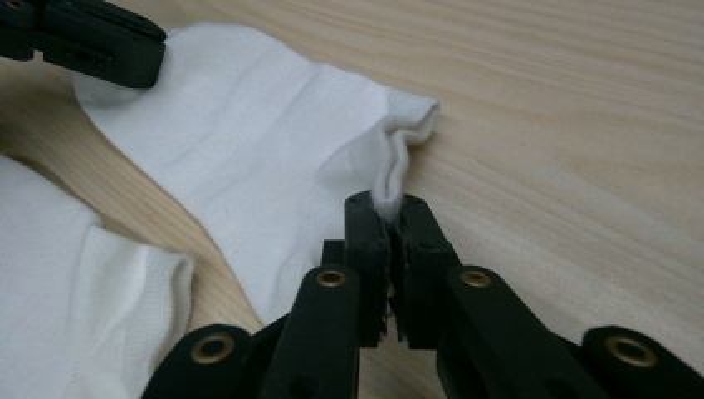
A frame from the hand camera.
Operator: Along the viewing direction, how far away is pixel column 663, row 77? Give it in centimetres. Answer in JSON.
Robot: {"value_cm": 12.7}
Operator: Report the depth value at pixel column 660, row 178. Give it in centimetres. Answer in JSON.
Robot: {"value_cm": 11.1}
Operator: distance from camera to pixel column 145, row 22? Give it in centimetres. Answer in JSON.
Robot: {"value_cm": 16.1}
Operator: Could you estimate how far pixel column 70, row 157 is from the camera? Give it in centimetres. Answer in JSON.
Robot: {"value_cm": 16.3}
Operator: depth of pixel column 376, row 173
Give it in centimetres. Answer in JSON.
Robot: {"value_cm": 10.0}
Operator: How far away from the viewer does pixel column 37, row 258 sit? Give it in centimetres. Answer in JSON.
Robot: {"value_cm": 11.8}
